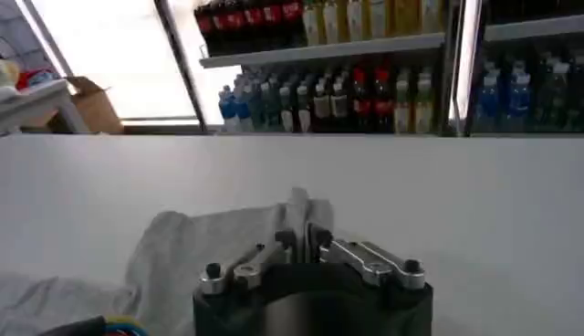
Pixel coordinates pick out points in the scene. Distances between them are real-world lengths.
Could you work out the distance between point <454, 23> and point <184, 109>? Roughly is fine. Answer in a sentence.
The distance of point <454, 23> from point <184, 109> is about 2.0 m.
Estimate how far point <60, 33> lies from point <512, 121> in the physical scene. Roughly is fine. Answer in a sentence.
The real-world distance between point <512, 121> and point <60, 33> is approximately 3.0 m.
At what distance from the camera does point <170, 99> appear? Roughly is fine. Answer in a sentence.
The camera depth at point <170, 99> is 2.3 m.
